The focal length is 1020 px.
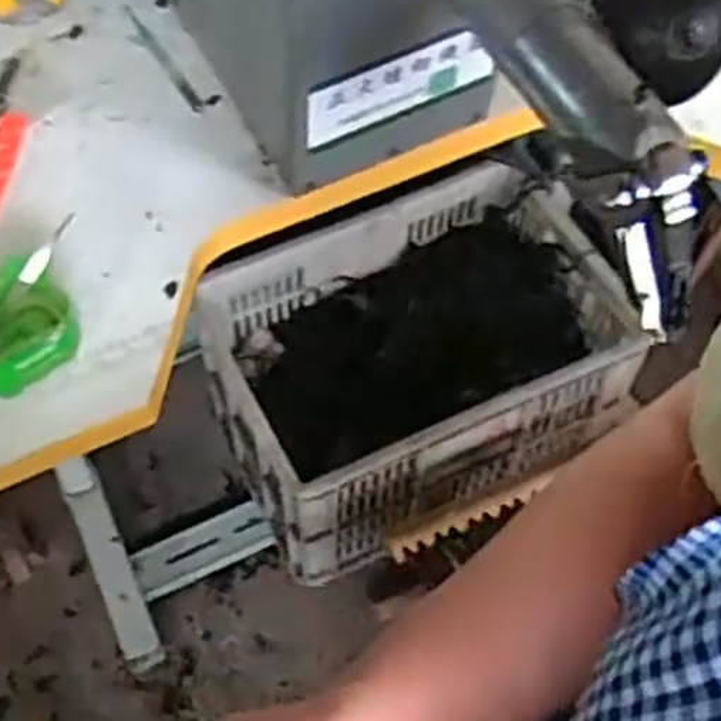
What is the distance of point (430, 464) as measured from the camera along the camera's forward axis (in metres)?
1.351

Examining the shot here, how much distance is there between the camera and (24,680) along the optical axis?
4.680 ft

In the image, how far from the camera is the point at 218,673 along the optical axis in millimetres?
1453

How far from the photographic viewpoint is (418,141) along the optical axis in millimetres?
925

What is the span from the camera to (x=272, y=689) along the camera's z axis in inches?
57.03

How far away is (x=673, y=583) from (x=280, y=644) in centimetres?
126.7

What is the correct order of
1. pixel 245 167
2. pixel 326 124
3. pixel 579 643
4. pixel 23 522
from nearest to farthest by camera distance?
pixel 579 643, pixel 326 124, pixel 245 167, pixel 23 522

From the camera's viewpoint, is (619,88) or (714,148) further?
(714,148)

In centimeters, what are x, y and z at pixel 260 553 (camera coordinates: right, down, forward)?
(-15.5, 30.0, 156.1)

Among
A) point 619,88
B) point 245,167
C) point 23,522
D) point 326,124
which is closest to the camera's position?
point 619,88

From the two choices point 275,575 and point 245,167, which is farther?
point 275,575

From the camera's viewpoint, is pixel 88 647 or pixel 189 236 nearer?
pixel 189 236

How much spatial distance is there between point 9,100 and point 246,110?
0.225m

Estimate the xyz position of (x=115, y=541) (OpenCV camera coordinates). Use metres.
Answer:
(-0.363, 0.268, 1.476)

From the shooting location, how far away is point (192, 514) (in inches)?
62.06

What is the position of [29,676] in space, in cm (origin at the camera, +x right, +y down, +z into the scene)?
(-48.3, 46.0, 143.2)

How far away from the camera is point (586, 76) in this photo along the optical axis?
0.596 meters

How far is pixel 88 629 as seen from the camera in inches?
58.07

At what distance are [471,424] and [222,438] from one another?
0.500 m

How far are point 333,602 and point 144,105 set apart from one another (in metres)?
0.867

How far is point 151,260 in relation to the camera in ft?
2.797

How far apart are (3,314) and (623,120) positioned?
489 mm

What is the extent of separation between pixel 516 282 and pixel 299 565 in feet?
1.735
